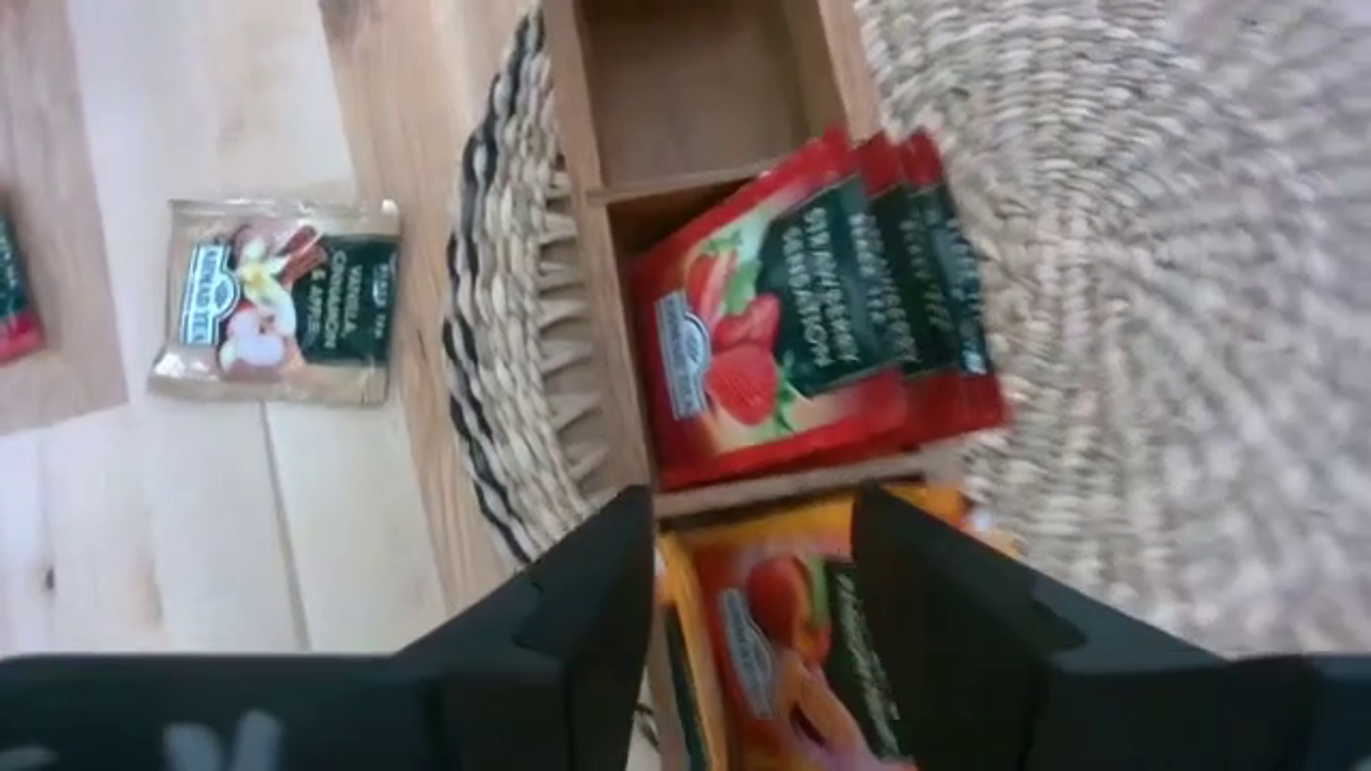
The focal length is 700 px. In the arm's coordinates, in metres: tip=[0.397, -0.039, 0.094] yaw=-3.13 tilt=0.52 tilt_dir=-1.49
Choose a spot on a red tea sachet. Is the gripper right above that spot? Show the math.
Red tea sachet: pixel (774, 378)
Going straight down, the gripper lands at: (741, 505)
Error right in the image ≈ 0.007 m
Error up in the image ≈ 0.028 m
Image right, in the arm's axes = (cos(yaw), sin(yaw)) = (cos(-3.13), sin(-3.13)) = (-1.000, -0.012)
Image up, in the arm's axes = (-sin(yaw), cos(yaw)) = (0.012, -1.000)
Move = error right * image right + error up * image up = 0.007 * (-1.000, -0.012) + 0.028 * (0.012, -1.000) = (-0.007, -0.028) m
Goal = tip + move = (0.397, -0.039) + (-0.007, -0.028) = (0.390, -0.067) m
Distance to move = sqrt((-0.007)^2 + (-0.028)^2) = 0.029 m
Lined up (within 0.02 m)? 0.029 >= 0.02, so no
